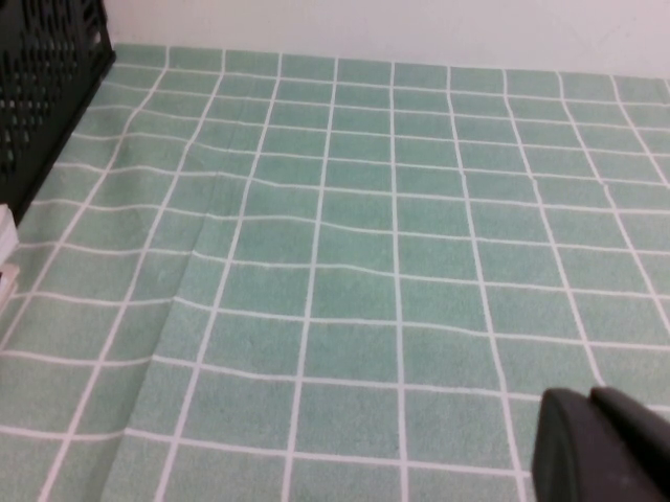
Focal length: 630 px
how far away is the point at 532,255 from the camera in this shot
(Unit: cm) -> 36.1 cm
Which one's nearer, the point at 130,44 or the point at 181,153? -> the point at 181,153
From the camera's point of view, is the holder at 47,85 more than 60 cm away? Answer yes or no. -> no
Tell me if the point at 555,220 is beyond 76 cm from the camera. Answer yes or no. -> no
